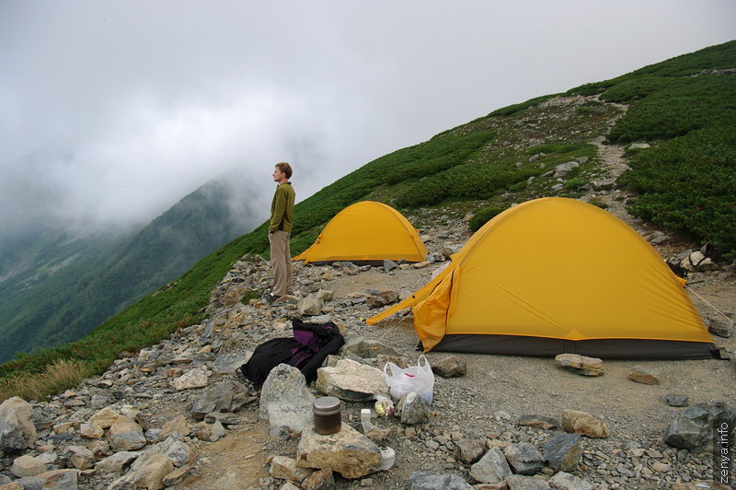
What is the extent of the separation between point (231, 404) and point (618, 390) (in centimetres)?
496

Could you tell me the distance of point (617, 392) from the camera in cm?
534

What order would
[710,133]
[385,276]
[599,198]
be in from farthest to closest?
1. [710,133]
2. [599,198]
3. [385,276]

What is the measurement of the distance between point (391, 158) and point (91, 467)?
40537mm

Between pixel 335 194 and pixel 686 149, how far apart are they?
23632mm

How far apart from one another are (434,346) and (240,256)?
2139cm

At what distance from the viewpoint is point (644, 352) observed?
623 cm

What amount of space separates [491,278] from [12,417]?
643 cm

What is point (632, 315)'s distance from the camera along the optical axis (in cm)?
637

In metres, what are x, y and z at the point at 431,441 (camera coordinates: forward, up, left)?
(4.34, -2.04, -0.66)

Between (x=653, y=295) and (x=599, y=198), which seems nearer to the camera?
(x=653, y=295)

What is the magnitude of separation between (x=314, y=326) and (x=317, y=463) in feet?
9.48

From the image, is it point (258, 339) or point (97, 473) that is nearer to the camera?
point (97, 473)

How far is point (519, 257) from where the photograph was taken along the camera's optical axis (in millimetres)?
6949

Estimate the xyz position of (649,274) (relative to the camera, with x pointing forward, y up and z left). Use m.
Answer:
(6.66, -0.46, -4.48)

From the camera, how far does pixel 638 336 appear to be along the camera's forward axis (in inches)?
247

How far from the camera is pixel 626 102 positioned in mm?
31922

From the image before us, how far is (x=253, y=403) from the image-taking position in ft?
17.6

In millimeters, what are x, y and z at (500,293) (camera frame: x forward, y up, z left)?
(6773, -782, -2153)

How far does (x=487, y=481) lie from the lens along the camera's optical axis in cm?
371

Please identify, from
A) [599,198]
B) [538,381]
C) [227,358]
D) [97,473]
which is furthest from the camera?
[599,198]

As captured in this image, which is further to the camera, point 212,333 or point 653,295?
point 212,333

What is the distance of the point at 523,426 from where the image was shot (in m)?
4.62
